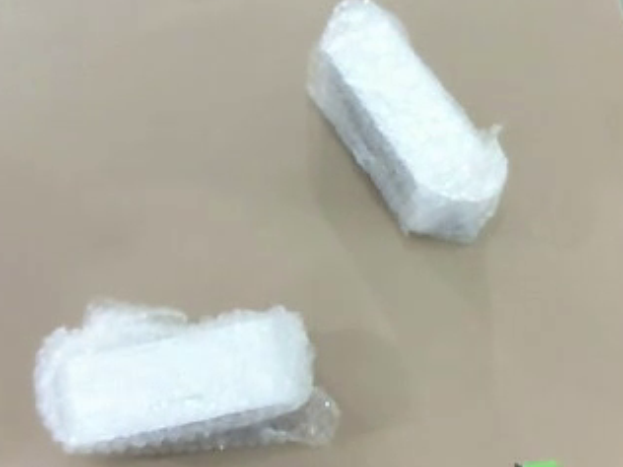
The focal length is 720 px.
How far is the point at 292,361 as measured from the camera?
0.381 meters

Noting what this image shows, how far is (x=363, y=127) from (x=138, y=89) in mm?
196

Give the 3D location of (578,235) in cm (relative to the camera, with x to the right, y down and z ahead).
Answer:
(18.9, -0.1, 48.4)

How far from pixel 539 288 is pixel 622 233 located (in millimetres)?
80

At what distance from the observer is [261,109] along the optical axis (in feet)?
1.761

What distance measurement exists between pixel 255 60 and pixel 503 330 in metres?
0.281

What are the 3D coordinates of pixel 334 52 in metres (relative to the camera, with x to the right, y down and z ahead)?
(0.015, -0.120, 0.464)

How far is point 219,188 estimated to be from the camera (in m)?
0.511

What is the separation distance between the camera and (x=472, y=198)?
16.13 inches

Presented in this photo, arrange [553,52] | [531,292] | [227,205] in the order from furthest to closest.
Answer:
[553,52] → [227,205] → [531,292]

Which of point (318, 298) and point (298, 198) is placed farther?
point (298, 198)

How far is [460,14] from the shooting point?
22.38 inches

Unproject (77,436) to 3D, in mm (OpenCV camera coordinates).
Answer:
(-128, 109, 365)

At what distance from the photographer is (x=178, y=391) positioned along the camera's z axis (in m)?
0.370

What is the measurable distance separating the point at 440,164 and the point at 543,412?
0.172 meters

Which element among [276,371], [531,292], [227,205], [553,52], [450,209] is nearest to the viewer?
[276,371]

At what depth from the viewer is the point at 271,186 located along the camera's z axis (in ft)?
1.670

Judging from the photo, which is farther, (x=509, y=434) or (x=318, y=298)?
(x=318, y=298)

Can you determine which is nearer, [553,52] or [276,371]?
[276,371]

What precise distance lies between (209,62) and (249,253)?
17.0 centimetres

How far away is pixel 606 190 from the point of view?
49.8cm

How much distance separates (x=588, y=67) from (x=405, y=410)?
315 millimetres

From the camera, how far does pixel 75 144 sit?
1.747 feet
